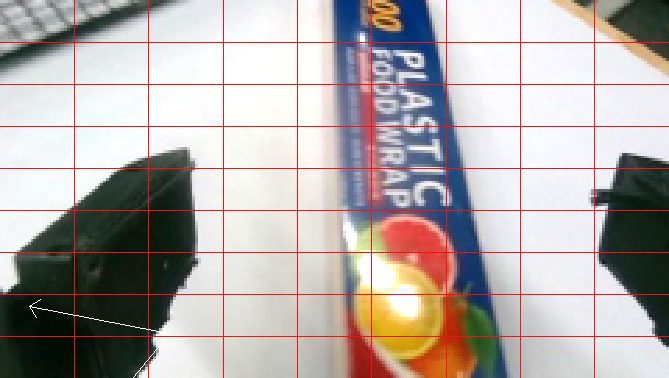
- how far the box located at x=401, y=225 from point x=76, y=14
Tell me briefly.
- Roughly 24cm in a straight line.
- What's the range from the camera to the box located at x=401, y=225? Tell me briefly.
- Close to 18cm.
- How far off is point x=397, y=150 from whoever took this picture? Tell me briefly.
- Roughly 20cm from the viewpoint.
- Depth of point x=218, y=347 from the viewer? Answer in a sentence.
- It's roughly 20cm from the lens.
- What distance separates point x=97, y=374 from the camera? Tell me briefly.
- Roughly 7cm from the viewpoint.
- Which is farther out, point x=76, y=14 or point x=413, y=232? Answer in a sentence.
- I'd go with point x=76, y=14.
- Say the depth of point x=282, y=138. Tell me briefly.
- Close to 26cm.
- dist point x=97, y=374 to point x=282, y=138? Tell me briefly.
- Close to 20cm.
